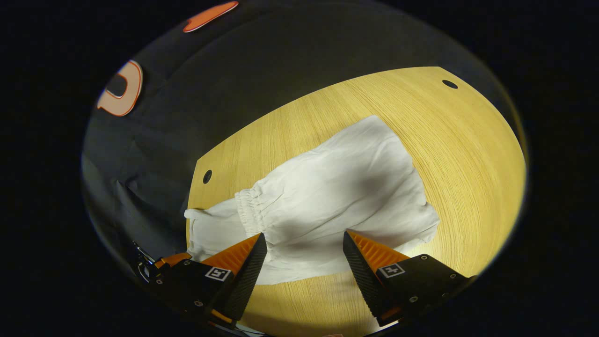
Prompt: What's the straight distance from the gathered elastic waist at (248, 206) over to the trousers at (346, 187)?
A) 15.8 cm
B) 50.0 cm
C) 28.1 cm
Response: A

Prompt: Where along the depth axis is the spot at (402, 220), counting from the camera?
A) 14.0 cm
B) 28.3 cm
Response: A

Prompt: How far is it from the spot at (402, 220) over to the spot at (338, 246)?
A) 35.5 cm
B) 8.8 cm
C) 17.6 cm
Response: B

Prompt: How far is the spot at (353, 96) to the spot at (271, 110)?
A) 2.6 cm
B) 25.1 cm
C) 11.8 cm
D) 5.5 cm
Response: B

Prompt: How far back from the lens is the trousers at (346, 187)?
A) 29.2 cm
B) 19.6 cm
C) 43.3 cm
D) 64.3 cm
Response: B

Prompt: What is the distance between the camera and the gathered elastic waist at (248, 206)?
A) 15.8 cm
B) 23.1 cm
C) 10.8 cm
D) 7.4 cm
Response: B

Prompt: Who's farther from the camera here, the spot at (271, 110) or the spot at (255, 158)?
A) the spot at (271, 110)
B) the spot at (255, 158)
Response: A

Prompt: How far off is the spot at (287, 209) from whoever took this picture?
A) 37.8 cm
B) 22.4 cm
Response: B

